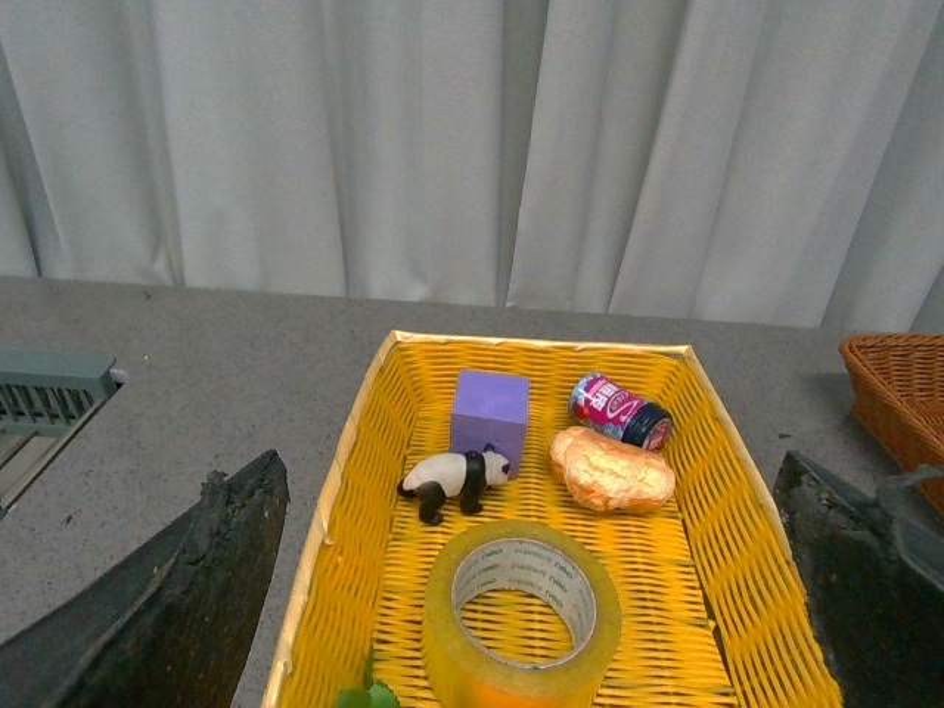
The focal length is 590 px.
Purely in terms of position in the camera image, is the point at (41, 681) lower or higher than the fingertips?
Lower.
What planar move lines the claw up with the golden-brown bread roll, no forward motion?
Right by 89 millimeters / down by 214 millimeters.
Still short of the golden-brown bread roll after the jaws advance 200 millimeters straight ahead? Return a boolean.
True
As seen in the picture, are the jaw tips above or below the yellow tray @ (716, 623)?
Above.
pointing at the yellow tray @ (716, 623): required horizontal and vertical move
Right by 150 millimeters / down by 272 millimeters.
